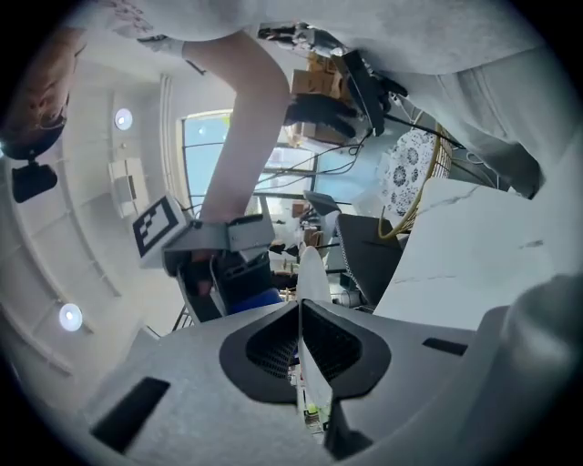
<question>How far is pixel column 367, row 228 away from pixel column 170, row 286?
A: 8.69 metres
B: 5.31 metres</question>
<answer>B</answer>
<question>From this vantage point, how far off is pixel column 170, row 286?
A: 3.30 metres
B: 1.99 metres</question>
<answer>A</answer>
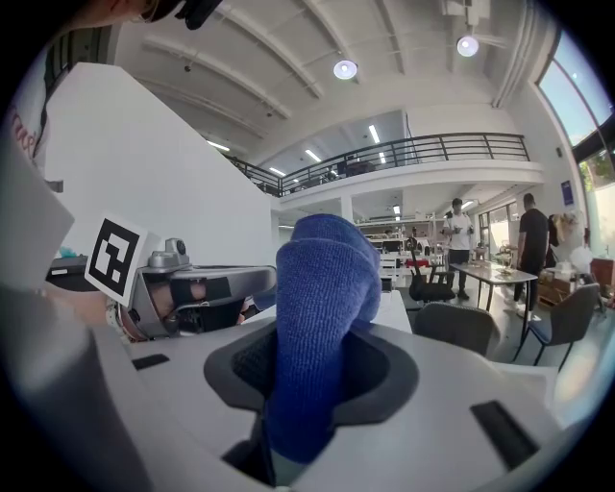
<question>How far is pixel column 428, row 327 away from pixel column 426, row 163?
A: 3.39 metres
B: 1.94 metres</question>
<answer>A</answer>
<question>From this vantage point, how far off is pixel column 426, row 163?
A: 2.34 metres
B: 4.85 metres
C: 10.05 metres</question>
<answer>A</answer>
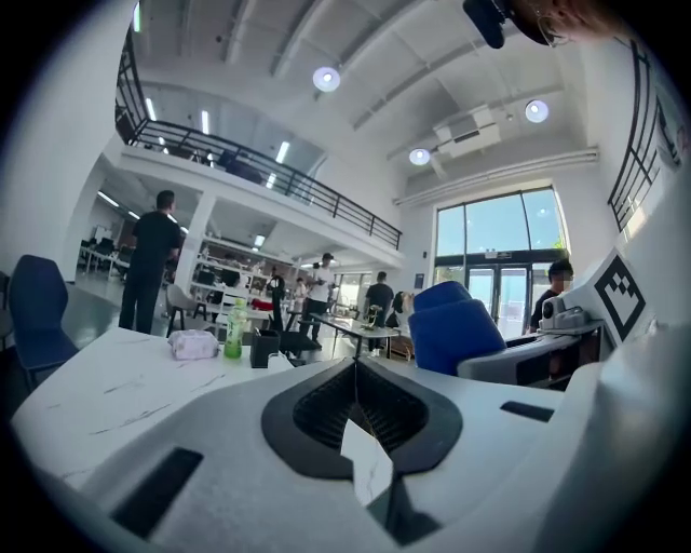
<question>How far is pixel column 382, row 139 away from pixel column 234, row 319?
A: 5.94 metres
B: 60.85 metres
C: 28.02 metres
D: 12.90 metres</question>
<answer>A</answer>
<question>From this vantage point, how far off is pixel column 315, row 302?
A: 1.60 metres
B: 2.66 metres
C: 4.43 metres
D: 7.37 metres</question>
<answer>B</answer>
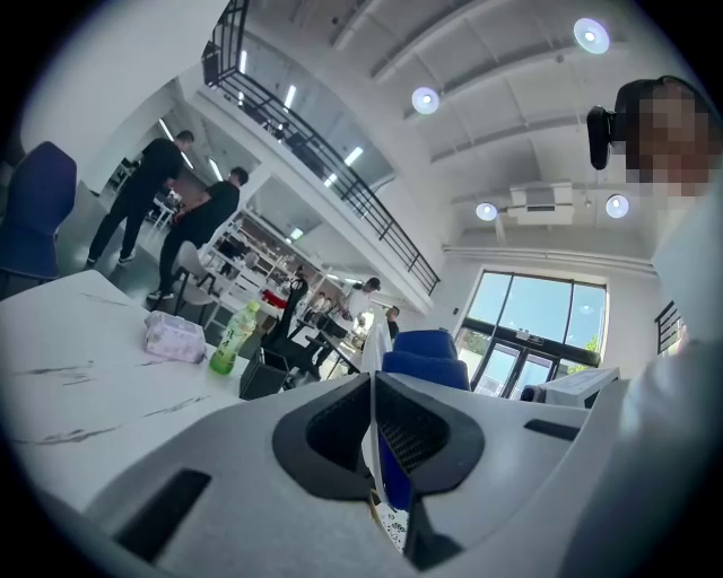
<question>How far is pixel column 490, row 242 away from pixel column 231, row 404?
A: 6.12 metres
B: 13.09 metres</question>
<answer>A</answer>
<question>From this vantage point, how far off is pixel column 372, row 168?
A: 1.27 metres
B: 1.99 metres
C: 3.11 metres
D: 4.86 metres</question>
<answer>D</answer>
